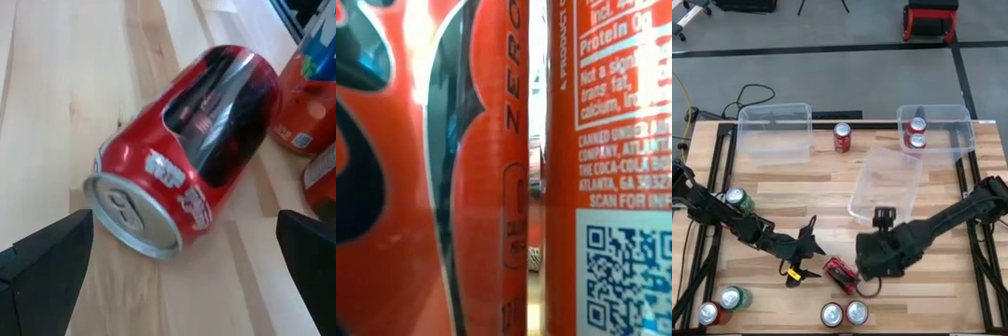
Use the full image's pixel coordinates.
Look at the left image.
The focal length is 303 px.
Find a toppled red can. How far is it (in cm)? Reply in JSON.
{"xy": [184, 146], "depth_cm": 13.0}
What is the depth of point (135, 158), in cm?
12.6
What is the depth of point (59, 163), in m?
0.18
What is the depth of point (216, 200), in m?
0.14
